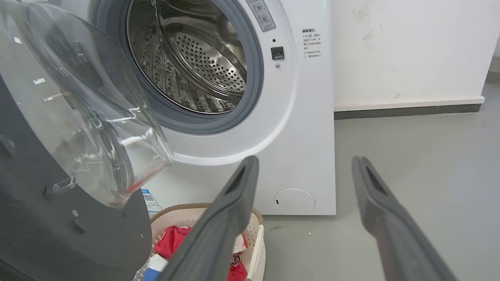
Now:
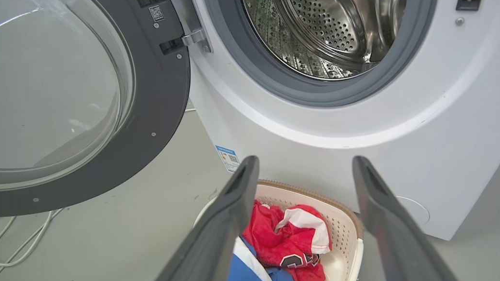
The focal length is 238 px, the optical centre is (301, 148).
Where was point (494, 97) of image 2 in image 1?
[311, 106]
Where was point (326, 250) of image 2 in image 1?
[242, 248]
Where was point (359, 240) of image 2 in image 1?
[261, 225]
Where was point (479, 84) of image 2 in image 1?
[300, 100]
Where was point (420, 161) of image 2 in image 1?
[291, 158]
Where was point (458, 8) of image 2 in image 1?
[273, 58]
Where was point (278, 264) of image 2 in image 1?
hidden
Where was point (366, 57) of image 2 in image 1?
hidden
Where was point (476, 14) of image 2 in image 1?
[284, 60]
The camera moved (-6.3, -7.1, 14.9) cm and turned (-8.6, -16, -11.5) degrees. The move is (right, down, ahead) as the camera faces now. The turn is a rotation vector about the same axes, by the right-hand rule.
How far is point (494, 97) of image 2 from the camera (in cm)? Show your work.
In image 1: (311, 106)
Lens distortion: too large to triangulate
Estimated depth: about 27.9 cm
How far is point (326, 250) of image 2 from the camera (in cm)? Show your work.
In image 1: (242, 248)
Lens distortion: small
Without the rotation = (242, 248) rotated by (8.6, 16, 11.5) degrees = (297, 199)
Parallax in y = 199 - 250 = -51 px
Pixels from centre = 199 - 148 = 51 px
Depth = (focal length * move down - pixels from centre * move ahead) / parallax = (238 * (-7.1) - 51 * 14.9) / (-51) = (-1689.8 - 759.9) / (-51) = -2449.7 / (-51) = 48.0 cm
